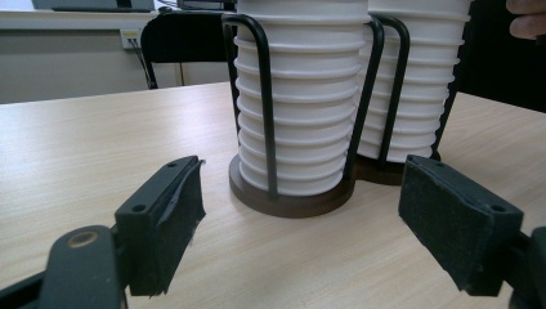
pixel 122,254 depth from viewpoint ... 6.4 centimetres.
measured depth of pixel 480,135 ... 33.6 centimetres.
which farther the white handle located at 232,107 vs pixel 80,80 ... Not visible.
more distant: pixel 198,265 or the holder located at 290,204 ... The holder located at 290,204.
